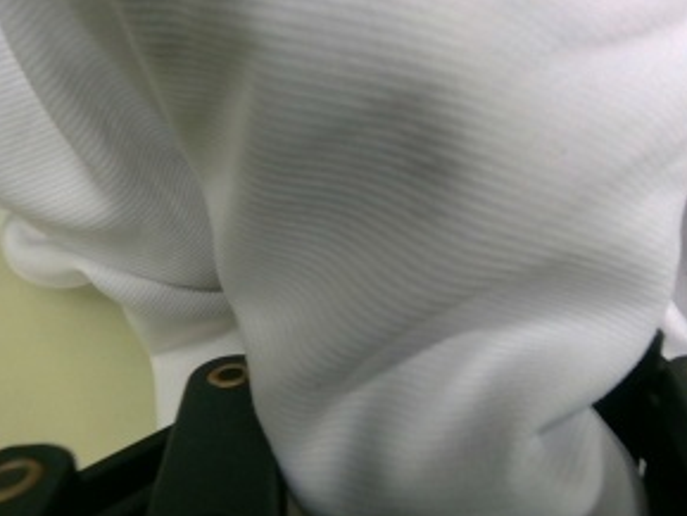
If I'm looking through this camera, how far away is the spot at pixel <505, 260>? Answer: 51 millimetres
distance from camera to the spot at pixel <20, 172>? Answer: 76 millimetres
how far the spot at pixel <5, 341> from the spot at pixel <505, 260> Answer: 107 millimetres
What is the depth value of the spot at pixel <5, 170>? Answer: 76 millimetres
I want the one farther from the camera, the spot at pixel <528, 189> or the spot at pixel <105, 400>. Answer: the spot at pixel <105, 400>
